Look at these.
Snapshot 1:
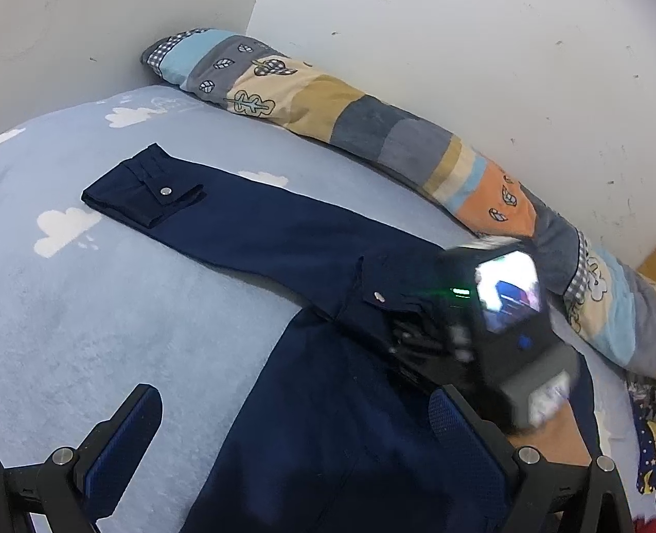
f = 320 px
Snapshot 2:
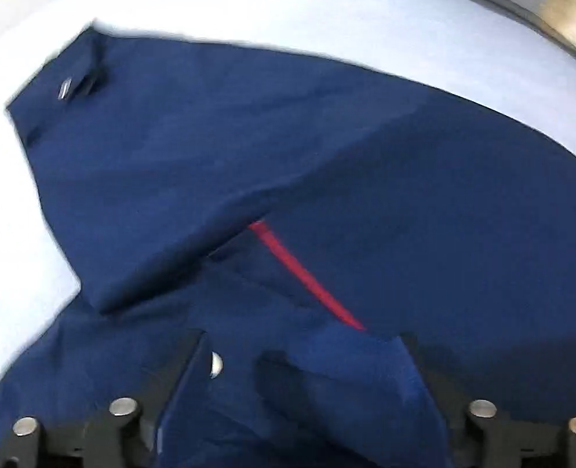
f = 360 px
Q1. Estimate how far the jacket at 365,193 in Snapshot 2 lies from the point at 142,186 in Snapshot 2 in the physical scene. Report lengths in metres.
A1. 0.138 m

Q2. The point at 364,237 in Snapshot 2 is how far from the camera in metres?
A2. 0.185 m

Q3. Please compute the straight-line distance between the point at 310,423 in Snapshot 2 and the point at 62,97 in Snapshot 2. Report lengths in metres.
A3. 0.373 m

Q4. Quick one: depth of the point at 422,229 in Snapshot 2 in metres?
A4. 0.184 m

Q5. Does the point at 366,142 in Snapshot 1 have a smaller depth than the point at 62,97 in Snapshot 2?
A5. no

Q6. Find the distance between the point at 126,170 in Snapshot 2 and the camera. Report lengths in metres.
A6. 0.225 m

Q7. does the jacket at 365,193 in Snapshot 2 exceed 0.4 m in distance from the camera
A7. no

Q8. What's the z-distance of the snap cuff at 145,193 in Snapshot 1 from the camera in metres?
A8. 0.342 m

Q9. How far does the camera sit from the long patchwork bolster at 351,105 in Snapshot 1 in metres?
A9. 0.639 m

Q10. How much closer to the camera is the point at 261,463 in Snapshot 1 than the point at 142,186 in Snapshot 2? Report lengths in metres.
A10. 0.031 m

